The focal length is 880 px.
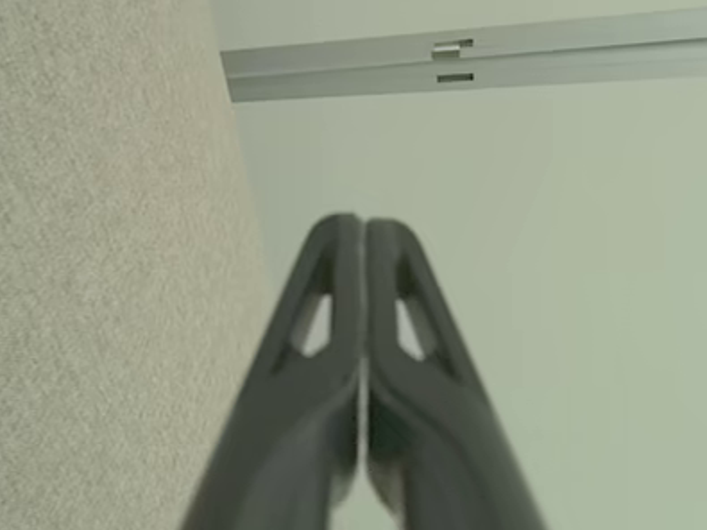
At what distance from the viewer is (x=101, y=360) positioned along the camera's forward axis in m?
0.30

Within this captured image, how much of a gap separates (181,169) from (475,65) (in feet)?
1.57

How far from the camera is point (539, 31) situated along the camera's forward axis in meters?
0.77

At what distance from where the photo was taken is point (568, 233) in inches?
35.75

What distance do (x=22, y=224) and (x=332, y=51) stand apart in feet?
1.88

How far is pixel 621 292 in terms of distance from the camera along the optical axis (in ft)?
3.11

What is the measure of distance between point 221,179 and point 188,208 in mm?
46

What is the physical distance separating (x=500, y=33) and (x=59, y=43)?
55.8 centimetres

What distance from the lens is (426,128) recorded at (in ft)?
2.76

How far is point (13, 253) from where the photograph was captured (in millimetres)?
248

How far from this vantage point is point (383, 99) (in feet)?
2.69

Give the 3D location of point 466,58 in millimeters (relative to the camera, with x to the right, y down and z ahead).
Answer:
(102, -189, 784)

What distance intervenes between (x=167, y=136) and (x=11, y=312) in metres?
0.14

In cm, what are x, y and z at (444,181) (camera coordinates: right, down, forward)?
(9.2, -8.6, 87.8)

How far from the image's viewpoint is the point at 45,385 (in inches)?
10.46

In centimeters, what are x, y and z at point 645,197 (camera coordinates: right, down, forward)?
(28.8, -6.8, 87.1)

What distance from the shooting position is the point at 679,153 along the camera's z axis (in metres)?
0.84
